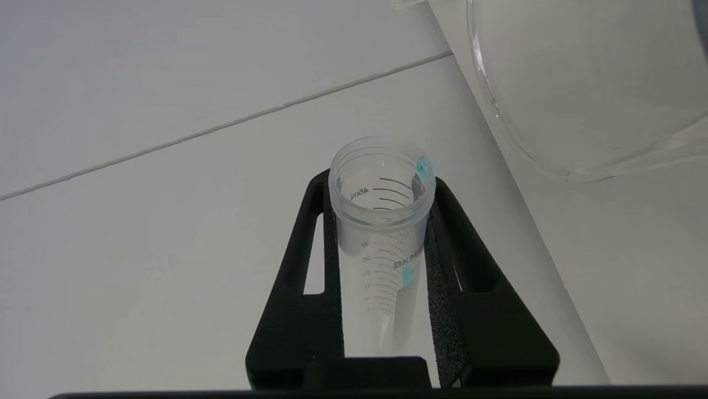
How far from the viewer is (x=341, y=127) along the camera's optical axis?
1.282 ft

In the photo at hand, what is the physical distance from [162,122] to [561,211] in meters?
0.43

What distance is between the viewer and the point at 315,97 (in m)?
0.41

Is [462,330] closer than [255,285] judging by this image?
Yes

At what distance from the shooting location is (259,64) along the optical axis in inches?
16.53

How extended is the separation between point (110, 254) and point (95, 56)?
246 mm

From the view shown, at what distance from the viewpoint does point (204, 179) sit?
0.39 metres

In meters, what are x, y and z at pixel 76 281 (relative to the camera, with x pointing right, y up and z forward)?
(-0.290, -0.089, 0.373)

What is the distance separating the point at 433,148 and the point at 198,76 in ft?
0.94

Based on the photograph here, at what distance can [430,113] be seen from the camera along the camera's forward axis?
15.22 inches

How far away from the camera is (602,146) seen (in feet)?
0.81

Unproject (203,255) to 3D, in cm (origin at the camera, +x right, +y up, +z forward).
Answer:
(-15.1, -6.1, 36.8)

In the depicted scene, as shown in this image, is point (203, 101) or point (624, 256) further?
point (203, 101)

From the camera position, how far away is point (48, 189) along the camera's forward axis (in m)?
0.40

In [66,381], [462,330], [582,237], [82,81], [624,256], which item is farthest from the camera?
[82,81]

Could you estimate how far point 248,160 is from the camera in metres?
0.39

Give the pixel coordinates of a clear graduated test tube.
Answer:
(382, 221)

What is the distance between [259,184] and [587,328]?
340mm
